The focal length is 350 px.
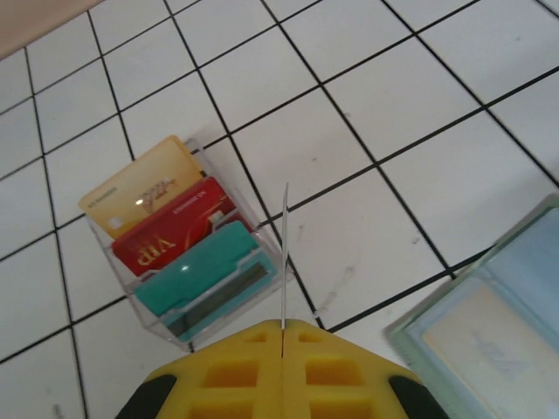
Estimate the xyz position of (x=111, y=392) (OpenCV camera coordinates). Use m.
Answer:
(-0.132, 0.144, 0.271)

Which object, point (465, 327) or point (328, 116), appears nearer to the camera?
point (465, 327)

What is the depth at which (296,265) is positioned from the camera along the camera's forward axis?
0.891 ft

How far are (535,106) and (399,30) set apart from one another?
13.7 cm

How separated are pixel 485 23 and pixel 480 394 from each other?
30.4 centimetres

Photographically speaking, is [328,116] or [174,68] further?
[174,68]

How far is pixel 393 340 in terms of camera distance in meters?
0.236

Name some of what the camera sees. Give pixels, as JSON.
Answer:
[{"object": "clear stand", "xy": [179, 319]}]

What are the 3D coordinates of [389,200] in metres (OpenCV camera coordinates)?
(0.088, -0.009, 0.272)

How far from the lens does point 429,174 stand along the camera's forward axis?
10.70 inches

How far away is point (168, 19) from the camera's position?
0.414m

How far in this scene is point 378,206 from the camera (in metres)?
0.273

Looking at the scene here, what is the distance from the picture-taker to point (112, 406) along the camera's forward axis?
0.267 metres

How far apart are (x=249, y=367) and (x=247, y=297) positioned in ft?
0.635

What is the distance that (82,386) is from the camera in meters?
0.279

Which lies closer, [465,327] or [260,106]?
[465,327]

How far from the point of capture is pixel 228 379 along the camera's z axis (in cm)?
7.2

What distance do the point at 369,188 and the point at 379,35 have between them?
16.1 cm
